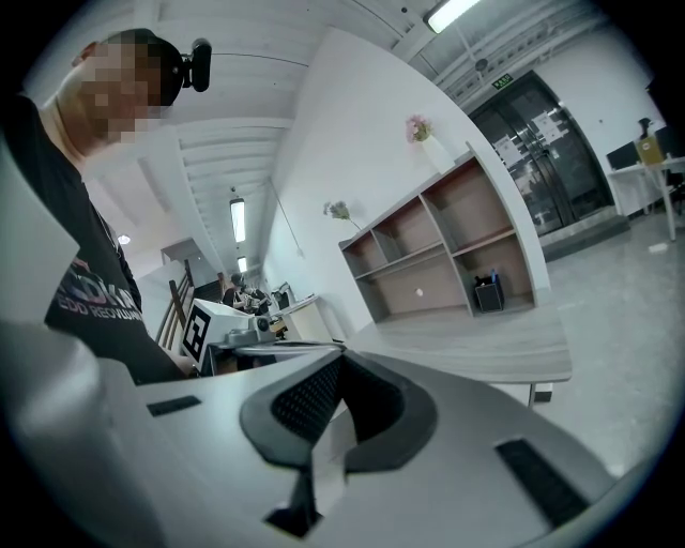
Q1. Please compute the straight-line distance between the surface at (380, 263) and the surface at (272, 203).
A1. The 3D distance between the surface at (380, 263) and the surface at (272, 203) comes to 2.01 m.

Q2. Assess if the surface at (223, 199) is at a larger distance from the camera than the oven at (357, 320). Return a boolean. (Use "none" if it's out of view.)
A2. none

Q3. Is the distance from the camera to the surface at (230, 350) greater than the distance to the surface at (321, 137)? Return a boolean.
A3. False

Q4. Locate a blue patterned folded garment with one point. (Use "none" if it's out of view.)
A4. none

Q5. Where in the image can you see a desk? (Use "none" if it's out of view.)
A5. (482, 345)

